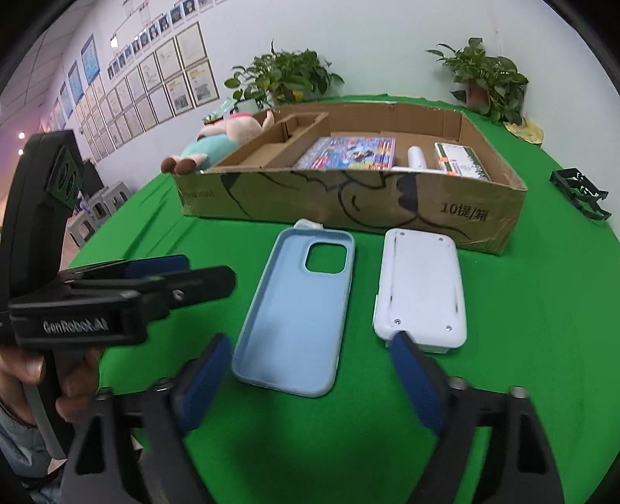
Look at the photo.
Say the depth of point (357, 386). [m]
0.14 metres

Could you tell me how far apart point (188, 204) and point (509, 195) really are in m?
0.36 metres

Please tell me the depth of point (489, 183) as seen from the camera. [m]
0.14 metres

